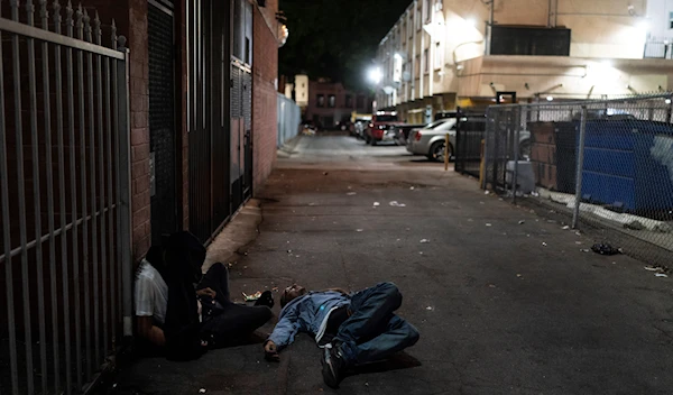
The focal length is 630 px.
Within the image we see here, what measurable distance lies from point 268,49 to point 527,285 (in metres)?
10.9

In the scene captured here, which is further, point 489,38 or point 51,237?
point 489,38

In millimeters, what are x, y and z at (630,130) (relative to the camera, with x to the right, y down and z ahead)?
(4830, -1095, 10398)

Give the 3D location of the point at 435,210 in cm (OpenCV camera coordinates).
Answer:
(185, 24, 1183)

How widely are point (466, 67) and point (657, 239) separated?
23618 millimetres

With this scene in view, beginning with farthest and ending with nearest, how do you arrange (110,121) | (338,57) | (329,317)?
1. (338,57)
2. (329,317)
3. (110,121)

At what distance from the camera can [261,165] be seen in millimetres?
14984

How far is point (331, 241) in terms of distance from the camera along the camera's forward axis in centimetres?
877

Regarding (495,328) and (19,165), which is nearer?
(19,165)

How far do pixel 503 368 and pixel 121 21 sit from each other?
11.8 feet

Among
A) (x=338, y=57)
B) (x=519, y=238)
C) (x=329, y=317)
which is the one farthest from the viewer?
(x=338, y=57)

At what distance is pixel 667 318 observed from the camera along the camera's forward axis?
224 inches

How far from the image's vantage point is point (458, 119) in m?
18.5

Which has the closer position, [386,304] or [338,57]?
[386,304]

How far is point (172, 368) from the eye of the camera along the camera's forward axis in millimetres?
4383

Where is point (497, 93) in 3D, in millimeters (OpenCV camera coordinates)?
(7202, -4642, 28359)

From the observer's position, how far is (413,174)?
18.8 metres

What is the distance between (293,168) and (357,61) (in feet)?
138

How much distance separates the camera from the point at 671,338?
5168 millimetres

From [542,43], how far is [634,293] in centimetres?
2726

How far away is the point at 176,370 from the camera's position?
436cm

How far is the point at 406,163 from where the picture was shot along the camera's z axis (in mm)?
23250

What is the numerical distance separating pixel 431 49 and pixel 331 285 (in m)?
29.7
